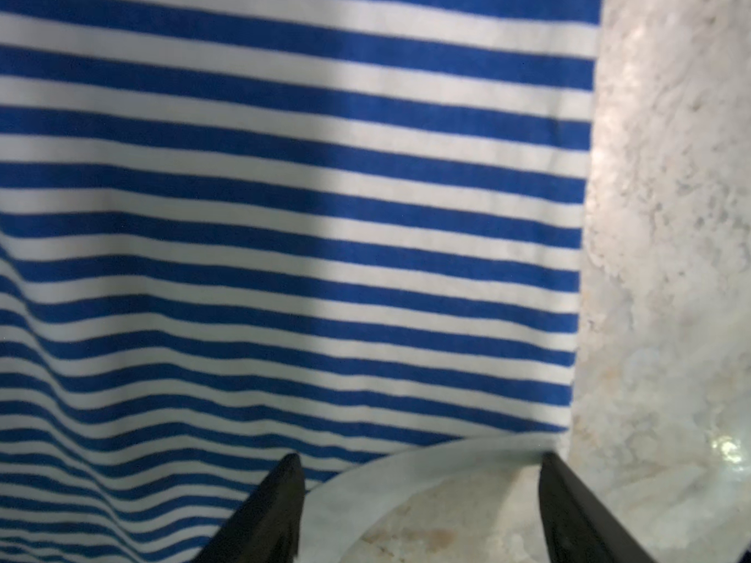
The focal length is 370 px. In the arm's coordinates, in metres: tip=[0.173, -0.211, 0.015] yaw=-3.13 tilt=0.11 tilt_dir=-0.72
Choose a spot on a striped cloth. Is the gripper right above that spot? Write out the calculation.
Striped cloth: at (247, 134)
Spot straight below the gripper: (421, 437)
Error right in the image ≈ -0.035 m
Error up in the image ≈ 0.075 m
Image right, in the arm's axes = (cos(yaw), sin(yaw)) = (cos(-3.13), sin(-3.13)) = (-1.000, -0.012)
Image up, in the arm's axes = (-sin(yaw), cos(yaw)) = (0.012, -1.000)
Move = error right * image right + error up * image up = -0.035 * (-1.000, -0.012) + 0.075 * (0.012, -1.000) = (0.036, -0.075) m
Goal = tip + move = (0.173, -0.211) + (0.036, -0.075) = (0.209, -0.286) m
Distance to move = sqrt(0.036^2 + (-0.075)^2) = 0.083 m
Lined up (within 0.02 m)? 0.083 >= 0.02, so no
